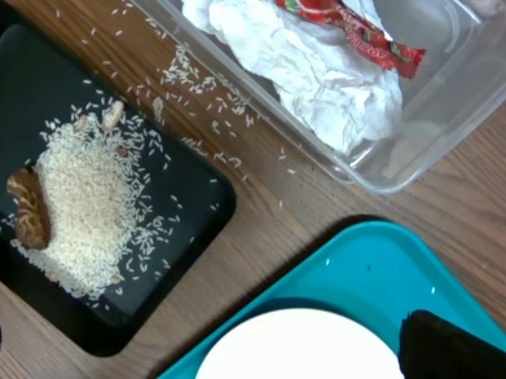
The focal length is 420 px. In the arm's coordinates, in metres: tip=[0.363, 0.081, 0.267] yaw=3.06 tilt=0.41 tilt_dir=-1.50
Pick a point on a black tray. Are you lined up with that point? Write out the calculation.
Black tray: pixel (3, 84)
Spot straight below the gripper: (222, 204)
Error right in the image: about -0.197 m
Error up in the image: about 0.104 m
Image right, in the arm's axes = (cos(yaw), sin(yaw)) = (cos(3.06), sin(3.06)) = (-0.997, 0.082)
Image up, in the arm's axes = (-sin(yaw), cos(yaw)) = (-0.082, -0.997)
Move = error right * image right + error up * image up = -0.197 * (-0.997, 0.082) + 0.104 * (-0.082, -0.997) = (0.188, -0.120) m
Goal = tip + move = (0.363, 0.081) + (0.188, -0.120) = (0.551, -0.039) m
Length of the move = sqrt(0.188^2 + (-0.120)^2) = 0.223 m
Lined up (within 0.02 m)? 0.223 >= 0.02, so no
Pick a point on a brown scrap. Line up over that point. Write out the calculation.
Brown scrap: pixel (33, 228)
Spot straight below the gripper: (222, 204)
Error right in the image: about -0.163 m
Error up in the image: about -0.021 m
Image right, in the arm's axes = (cos(yaw), sin(yaw)) = (cos(3.06), sin(3.06)) = (-0.997, 0.082)
Image up, in the arm's axes = (-sin(yaw), cos(yaw)) = (-0.082, -0.997)
Move = error right * image right + error up * image up = -0.163 * (-0.997, 0.082) + (-0.021) * (-0.082, -0.997) = (0.164, 0.008) m
Goal = tip + move = (0.363, 0.081) + (0.164, 0.008) = (0.527, 0.089) m
Length of the move = sqrt(0.164^2 + 0.008^2) = 0.164 m
Lined up before moving (within 0.02 m)? 0.164 >= 0.02, so no
